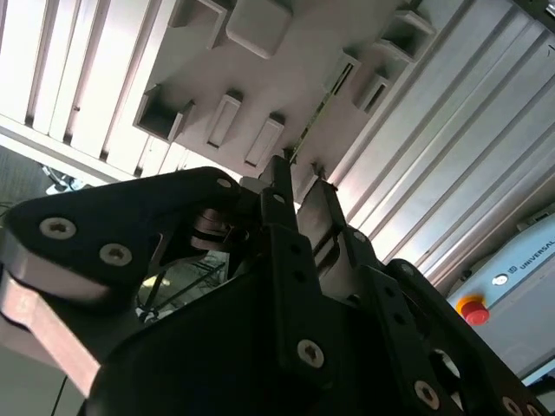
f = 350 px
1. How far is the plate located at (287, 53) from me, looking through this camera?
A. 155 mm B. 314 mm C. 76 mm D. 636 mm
B
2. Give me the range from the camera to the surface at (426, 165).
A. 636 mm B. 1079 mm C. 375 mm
C
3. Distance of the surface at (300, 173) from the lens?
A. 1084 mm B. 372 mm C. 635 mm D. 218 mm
B
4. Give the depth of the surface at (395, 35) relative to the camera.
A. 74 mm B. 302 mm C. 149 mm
B
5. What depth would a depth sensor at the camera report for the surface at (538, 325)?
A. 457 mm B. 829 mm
A
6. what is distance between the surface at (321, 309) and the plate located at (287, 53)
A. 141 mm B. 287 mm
B
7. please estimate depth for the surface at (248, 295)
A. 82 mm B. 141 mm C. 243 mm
A
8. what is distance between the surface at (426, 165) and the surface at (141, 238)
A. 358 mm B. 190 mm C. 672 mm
A
